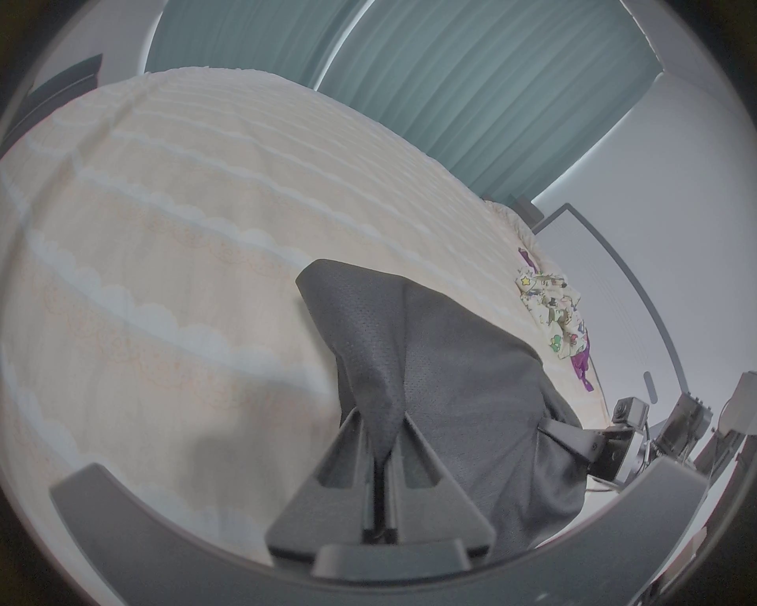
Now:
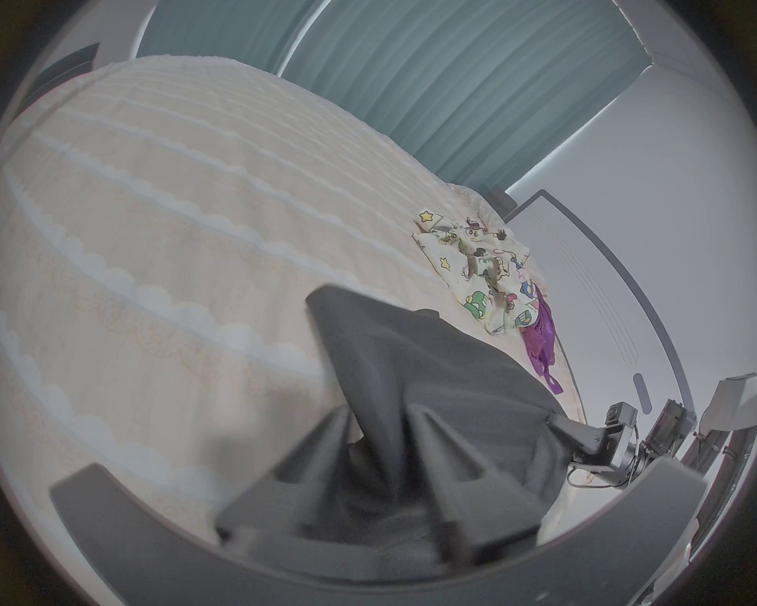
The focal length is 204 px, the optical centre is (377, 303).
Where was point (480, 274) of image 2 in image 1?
[556, 320]
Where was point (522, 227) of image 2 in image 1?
[549, 239]
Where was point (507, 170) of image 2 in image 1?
[532, 181]
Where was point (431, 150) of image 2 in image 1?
[465, 165]
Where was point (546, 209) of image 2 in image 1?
[571, 223]
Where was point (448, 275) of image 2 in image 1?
[543, 327]
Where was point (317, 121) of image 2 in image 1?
[416, 172]
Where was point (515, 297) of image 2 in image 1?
[576, 336]
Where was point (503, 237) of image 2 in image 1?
[564, 285]
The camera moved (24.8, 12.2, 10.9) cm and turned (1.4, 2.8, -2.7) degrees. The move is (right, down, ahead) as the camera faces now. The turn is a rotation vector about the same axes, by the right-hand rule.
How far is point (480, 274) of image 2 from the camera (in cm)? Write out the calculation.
In image 1: (556, 320)
Lens distortion: too large to triangulate
Estimated depth ≈ 31.6 cm
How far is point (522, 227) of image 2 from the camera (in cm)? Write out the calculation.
In image 1: (549, 239)
Lens distortion: too large to triangulate
Estimated depth ≈ 106.3 cm
